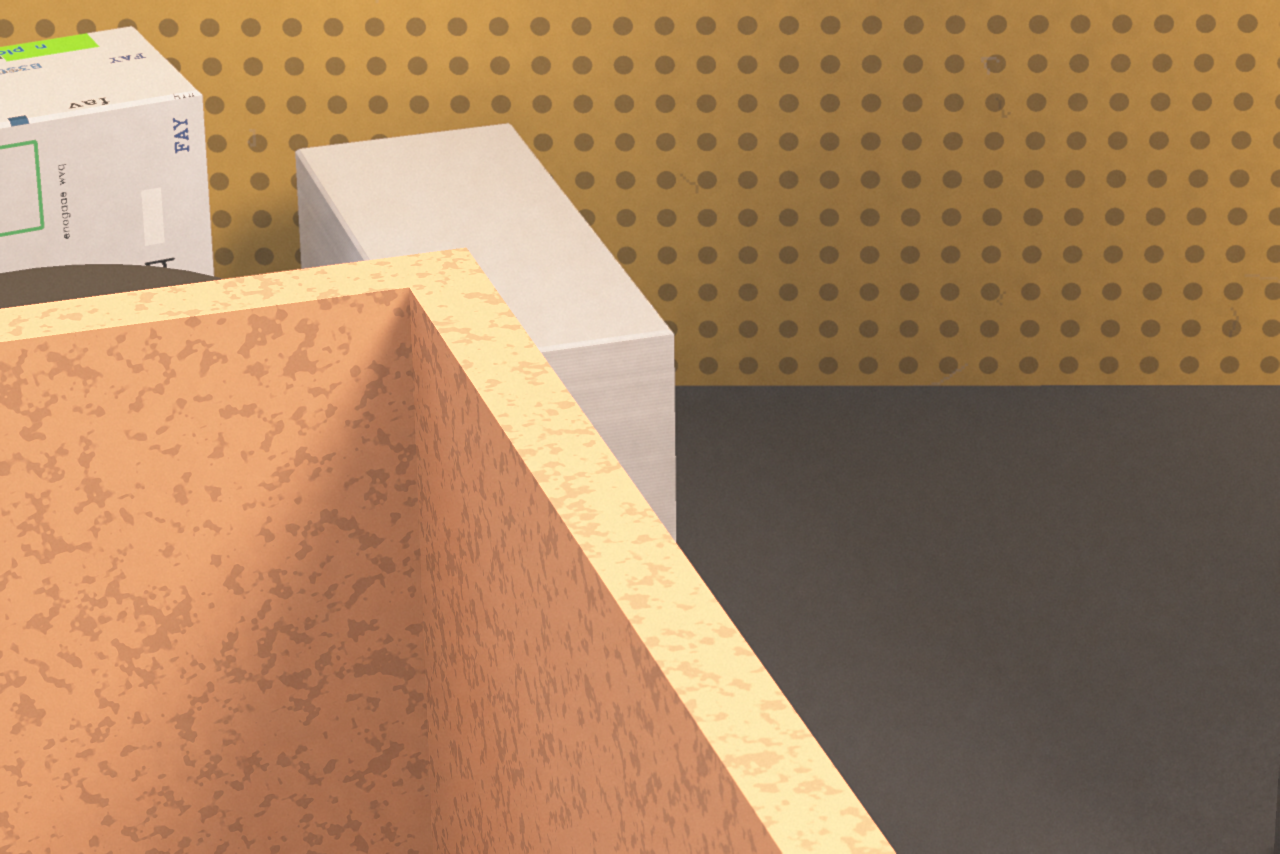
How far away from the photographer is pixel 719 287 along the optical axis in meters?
0.826

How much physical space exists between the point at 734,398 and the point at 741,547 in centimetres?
6.7

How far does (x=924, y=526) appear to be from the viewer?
77.6 centimetres

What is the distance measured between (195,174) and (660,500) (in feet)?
0.356

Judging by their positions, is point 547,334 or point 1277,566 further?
point 1277,566

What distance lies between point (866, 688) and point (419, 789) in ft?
0.808

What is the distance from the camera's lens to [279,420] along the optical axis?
1.496 ft

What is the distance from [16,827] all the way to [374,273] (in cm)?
7.7

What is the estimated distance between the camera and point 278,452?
458 millimetres

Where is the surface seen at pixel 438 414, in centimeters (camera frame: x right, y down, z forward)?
(-2.2, -0.1, 44.9)

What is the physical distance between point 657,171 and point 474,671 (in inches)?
14.75

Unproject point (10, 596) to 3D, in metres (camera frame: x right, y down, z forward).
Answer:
(-0.071, 0.019, 0.455)

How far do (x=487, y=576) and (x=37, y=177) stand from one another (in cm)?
32.1

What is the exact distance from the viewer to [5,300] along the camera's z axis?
0.626 meters

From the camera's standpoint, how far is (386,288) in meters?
0.454

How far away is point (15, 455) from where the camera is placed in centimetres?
44.8

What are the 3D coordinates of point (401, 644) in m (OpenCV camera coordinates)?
(-0.028, 0.025, 0.473)

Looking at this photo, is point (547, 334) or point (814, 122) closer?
point (547, 334)

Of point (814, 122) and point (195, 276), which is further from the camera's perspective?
point (814, 122)

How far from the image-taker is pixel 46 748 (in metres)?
0.464

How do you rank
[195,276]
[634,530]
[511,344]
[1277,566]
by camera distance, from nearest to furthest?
[634,530], [511,344], [195,276], [1277,566]

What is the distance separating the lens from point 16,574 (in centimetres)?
45.4

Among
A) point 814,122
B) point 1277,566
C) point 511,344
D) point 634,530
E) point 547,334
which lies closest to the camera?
point 634,530
